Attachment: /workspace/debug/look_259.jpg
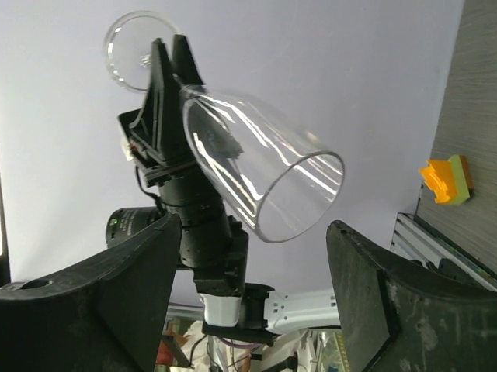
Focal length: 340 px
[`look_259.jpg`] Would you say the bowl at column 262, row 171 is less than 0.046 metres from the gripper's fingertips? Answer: Yes.
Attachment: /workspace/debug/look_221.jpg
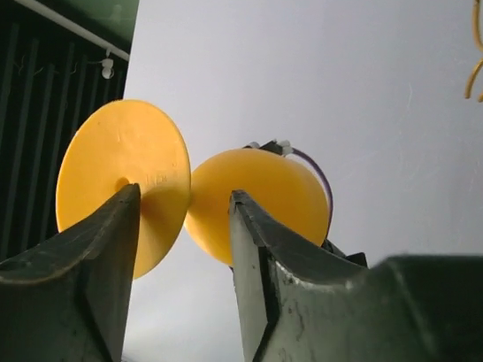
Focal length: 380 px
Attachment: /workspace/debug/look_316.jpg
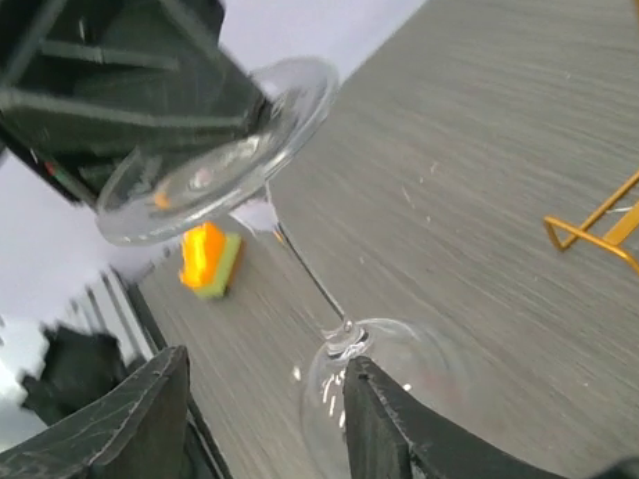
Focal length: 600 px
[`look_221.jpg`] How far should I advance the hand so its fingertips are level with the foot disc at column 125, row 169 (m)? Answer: Around 0.013 metres.
